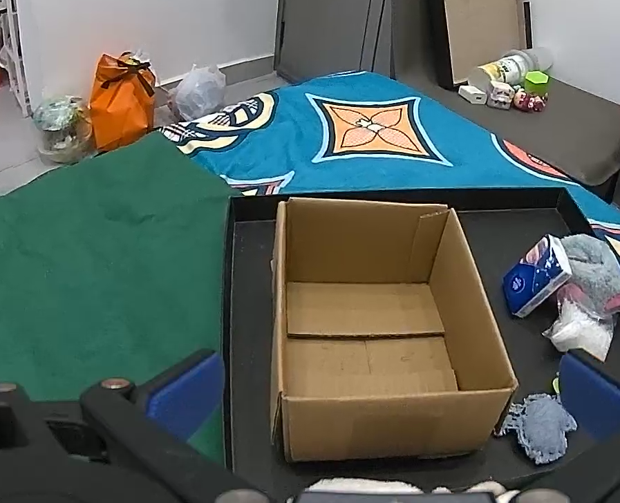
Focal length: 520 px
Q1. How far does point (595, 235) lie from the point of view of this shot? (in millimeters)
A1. I'd estimate 570 mm.

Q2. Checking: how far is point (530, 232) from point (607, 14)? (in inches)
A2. Around 28.4 in, point to point.

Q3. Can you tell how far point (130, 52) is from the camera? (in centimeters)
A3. 140.6 cm or so.

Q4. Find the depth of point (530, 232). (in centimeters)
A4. Approximately 57.1 cm.

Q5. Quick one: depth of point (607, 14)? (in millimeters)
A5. About 910 mm.

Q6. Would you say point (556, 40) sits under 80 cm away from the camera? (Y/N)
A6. N

